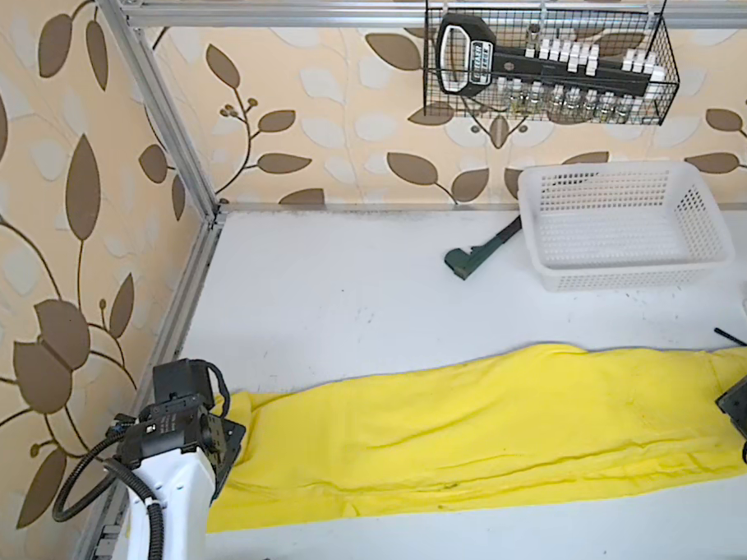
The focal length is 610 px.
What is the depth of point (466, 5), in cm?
93.4
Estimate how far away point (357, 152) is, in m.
1.155
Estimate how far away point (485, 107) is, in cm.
111.5
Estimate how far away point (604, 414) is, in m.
0.934
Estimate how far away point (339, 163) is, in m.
1.180
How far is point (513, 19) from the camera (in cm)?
92.5
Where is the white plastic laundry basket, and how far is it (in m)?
(620, 225), 1.207 m
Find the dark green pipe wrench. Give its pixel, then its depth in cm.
(462, 262), 112.8 cm
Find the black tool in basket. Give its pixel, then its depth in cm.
(471, 60), 86.6 cm
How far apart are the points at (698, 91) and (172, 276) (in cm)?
103.3
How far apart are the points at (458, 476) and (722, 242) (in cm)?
59.9
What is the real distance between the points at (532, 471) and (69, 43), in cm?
89.2
